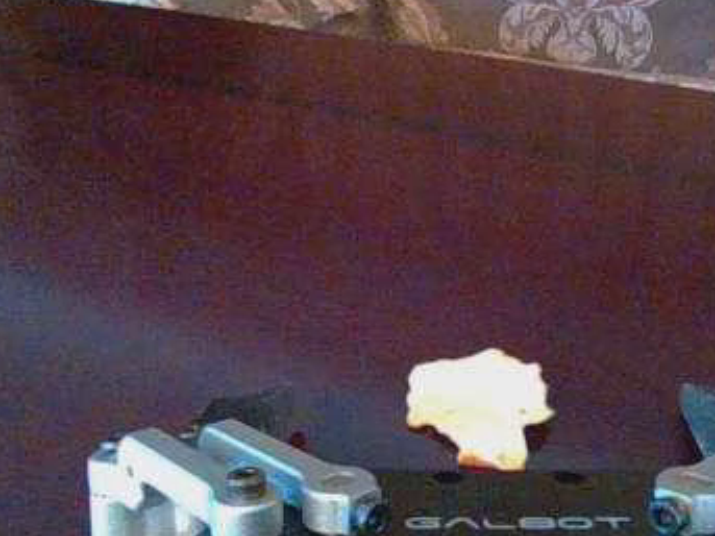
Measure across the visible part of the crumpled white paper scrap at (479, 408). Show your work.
Real span ≈ 3.8 cm
Opposite edges: (408, 404), (553, 413)
Span in the image = √((553 - 408)² + (413 - 404)²) = 145 px
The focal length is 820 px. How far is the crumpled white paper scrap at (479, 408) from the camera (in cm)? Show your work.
Distance = focal length · real span / span in the image = 820 · 3.8 / 145 = 21.5 cm
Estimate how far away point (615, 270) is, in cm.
26.0
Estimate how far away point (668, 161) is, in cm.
31.1
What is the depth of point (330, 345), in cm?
23.7
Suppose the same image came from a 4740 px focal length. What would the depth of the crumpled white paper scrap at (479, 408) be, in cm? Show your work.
Distance = focal length · real span / span in the image = 4740 · 3.8 / 145 = 124.2 cm
